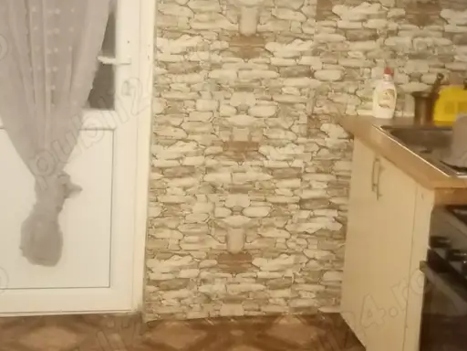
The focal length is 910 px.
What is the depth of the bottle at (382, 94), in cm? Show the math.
Edge pixels: (387, 67), (382, 119)
Actual span: about 22.2 cm
Span in the image = sqrt((387 - 382)^2 + (119 - 67)^2) = 52 px
Depth = focal length * actual span / span in the image = 910 * 22.2 / 52 = 388.5 cm
